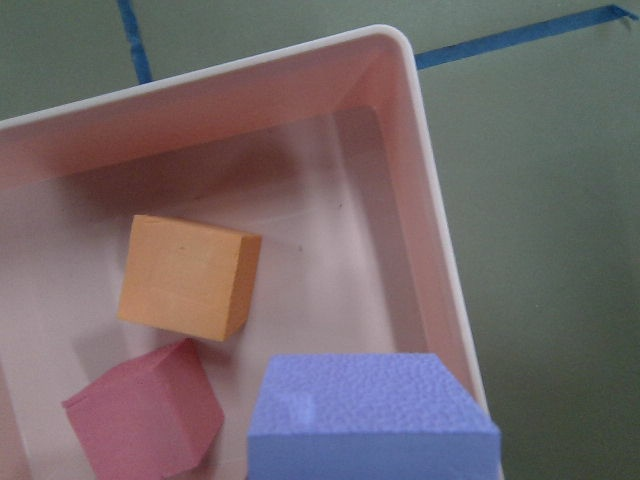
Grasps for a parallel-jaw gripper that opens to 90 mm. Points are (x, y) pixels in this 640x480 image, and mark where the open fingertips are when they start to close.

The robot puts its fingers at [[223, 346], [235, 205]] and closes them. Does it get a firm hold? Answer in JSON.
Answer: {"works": true}

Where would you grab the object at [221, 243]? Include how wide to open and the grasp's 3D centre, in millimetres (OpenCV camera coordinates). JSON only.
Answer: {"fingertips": [[181, 335], [231, 210]], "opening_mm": 86, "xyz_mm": [-72, 22, 290]}

